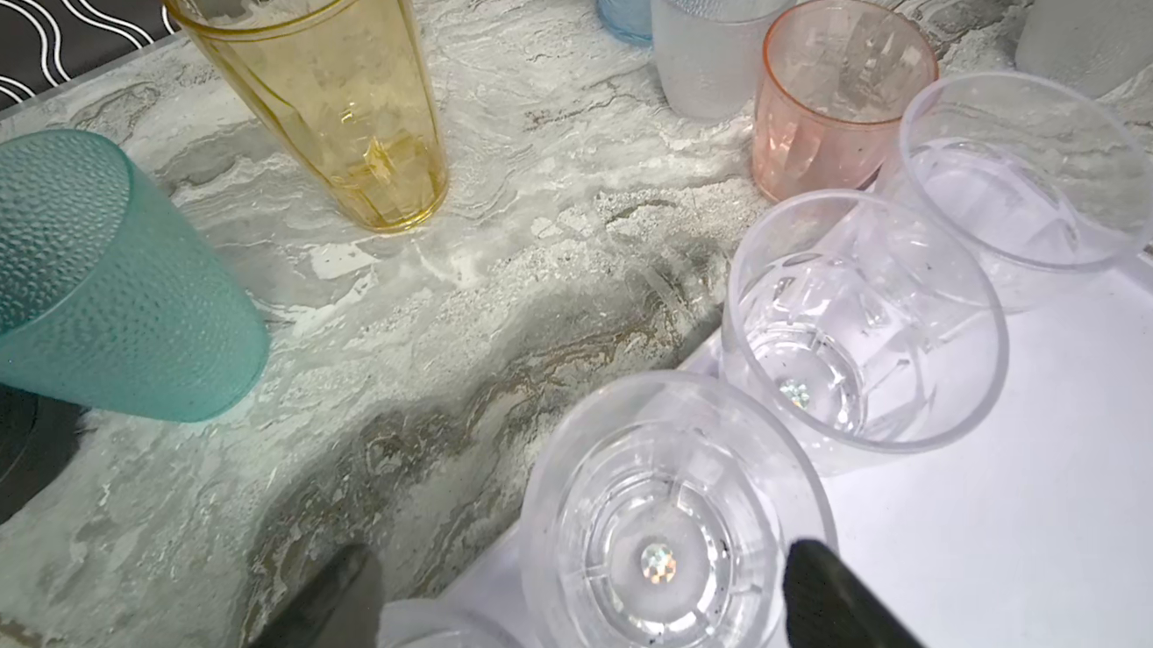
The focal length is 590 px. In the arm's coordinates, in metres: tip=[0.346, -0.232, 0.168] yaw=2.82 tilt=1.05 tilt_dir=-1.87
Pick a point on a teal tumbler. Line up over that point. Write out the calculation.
Teal tumbler: at (46, 279)
Spot straight below the gripper: (603, 616)
Error right in the picture ≈ -0.211 m
Error up in the picture ≈ 0.102 m
Picture right, in the arm's axes = (cos(yaw), sin(yaw)) = (cos(2.82), sin(2.82)) = (-0.949, 0.316)
Picture up, in the arm's axes = (-sin(yaw), cos(yaw)) = (-0.316, -0.949)
Move = error right × picture right + error up × picture up = -0.211 × (-0.949, 0.316) + 0.102 × (-0.316, -0.949) = (0.168, -0.163) m
Goal = tip + move = (0.346, -0.232) + (0.168, -0.163) = (0.514, -0.395) m
Length of the move = √(0.168² + (-0.163)²) = 0.234 m
Lined up before moving (within 0.02 m)? 0.234 ≥ 0.02, so no
